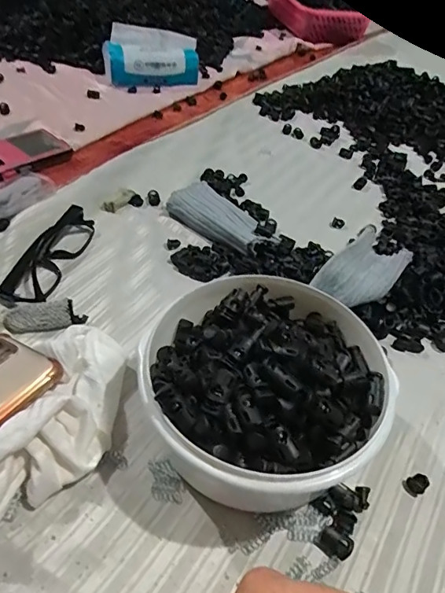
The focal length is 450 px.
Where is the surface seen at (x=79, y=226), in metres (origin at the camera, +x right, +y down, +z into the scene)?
(-0.150, -0.074, 0.468)

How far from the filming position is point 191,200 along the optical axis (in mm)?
495

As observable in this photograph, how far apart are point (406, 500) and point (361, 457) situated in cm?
9.2

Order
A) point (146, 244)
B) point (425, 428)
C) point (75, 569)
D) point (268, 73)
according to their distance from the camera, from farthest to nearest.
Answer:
point (268, 73)
point (146, 244)
point (425, 428)
point (75, 569)

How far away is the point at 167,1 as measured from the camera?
0.92m

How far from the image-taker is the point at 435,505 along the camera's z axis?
0.30 m

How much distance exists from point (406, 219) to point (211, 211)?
0.24 metres

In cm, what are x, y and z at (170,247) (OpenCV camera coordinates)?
(-5.5, -5.2, 47.2)

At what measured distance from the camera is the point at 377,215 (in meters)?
0.55

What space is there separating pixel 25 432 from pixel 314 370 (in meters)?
0.18

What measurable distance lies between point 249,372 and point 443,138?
622 millimetres

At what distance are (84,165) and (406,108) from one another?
1.732 ft

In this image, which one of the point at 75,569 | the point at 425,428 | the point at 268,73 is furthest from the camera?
the point at 268,73

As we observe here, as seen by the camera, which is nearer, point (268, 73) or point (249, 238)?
point (249, 238)

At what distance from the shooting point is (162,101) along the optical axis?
0.80m

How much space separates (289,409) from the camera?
25.3 cm

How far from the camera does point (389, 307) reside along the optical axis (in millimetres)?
423

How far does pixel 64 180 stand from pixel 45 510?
1.296 feet

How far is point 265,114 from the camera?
2.451 feet

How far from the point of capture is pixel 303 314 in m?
0.35

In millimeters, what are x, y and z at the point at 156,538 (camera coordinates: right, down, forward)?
(-40, 149, 274)

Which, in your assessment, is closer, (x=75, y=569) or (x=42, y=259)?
(x=75, y=569)

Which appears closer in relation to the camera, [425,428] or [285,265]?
[425,428]
